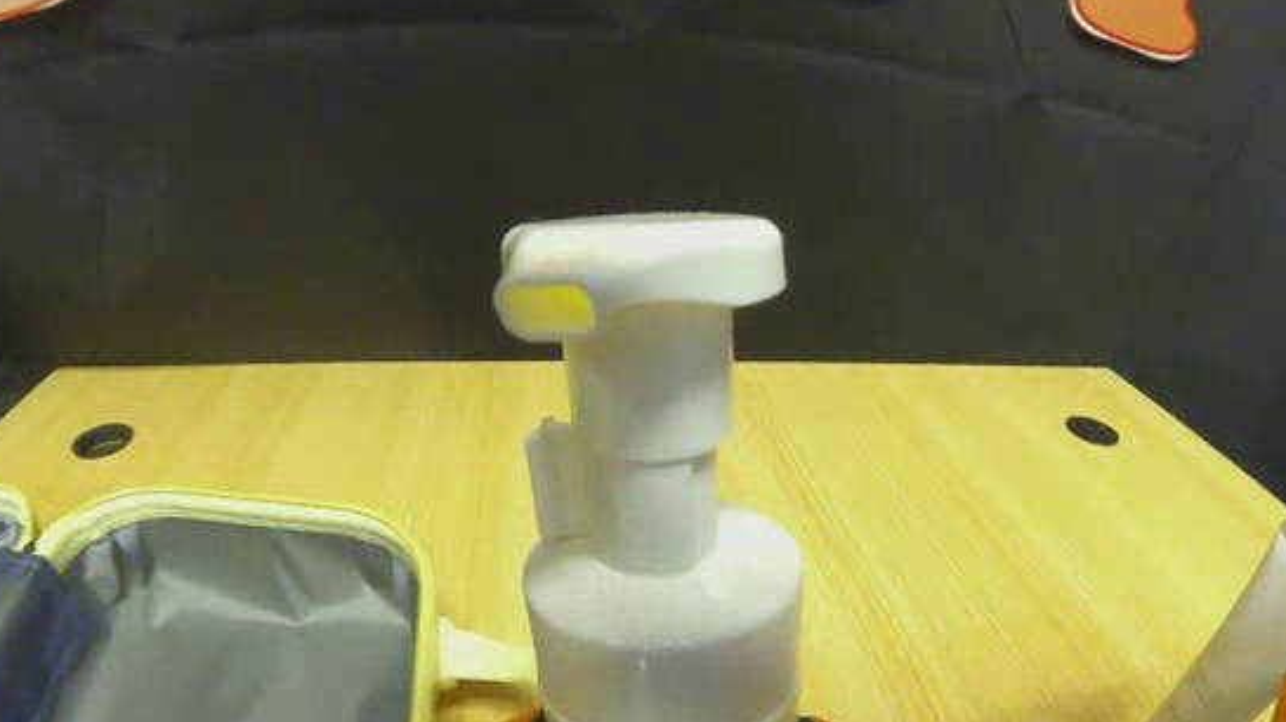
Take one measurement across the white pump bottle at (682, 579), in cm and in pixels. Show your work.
Actual size ≈ 4.1 cm
Endpoints: (525, 590), (803, 571)
Size in pixels = √((803 - 525)² + (590 - 571)²) = 279 px
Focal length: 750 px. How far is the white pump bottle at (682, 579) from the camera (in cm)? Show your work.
Depth = focal length × actual size / size in pixels = 750 × 4.1 / 279 = 11.0 cm
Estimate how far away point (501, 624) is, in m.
0.397
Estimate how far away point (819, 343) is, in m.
0.678
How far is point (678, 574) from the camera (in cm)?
10.4
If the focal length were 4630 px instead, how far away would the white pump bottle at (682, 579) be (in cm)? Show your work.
Depth = focal length × actual size / size in pixels = 4630 × 4.1 / 279 = 68.0 cm
